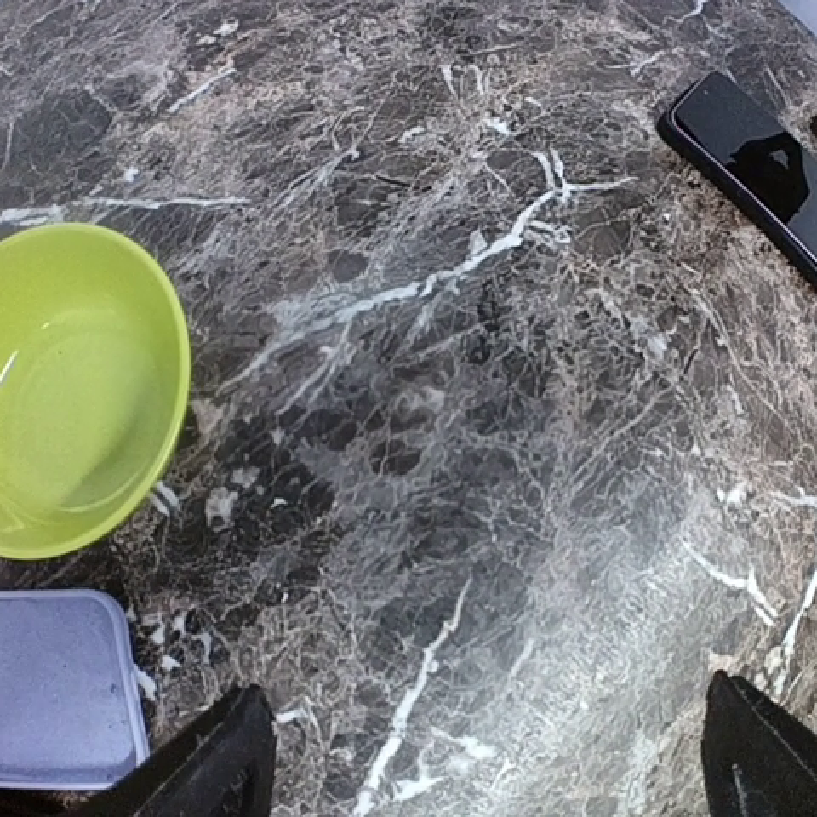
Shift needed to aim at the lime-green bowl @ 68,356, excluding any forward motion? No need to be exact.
160 millimeters left; 30 millimeters up
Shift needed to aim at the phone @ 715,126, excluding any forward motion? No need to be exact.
140 millimeters right; 120 millimeters up
